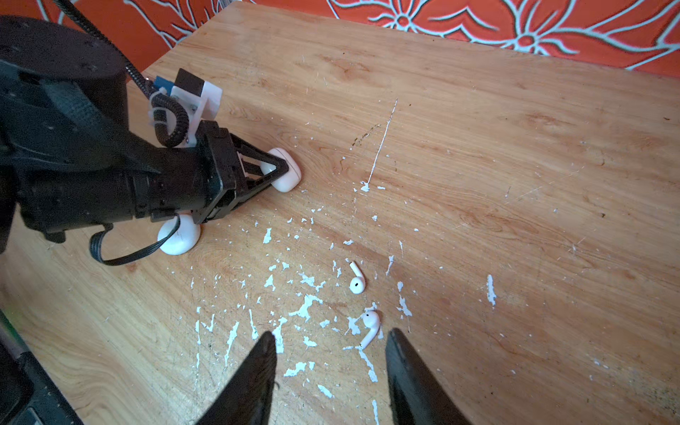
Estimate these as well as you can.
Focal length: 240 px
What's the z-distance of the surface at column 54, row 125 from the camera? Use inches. 4.9 in
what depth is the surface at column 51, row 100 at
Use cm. 12.0 cm
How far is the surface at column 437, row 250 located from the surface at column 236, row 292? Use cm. 23.5 cm
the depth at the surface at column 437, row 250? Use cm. 27.1 cm
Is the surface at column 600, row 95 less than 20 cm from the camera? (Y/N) N
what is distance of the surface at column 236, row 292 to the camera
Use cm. 27.3 cm
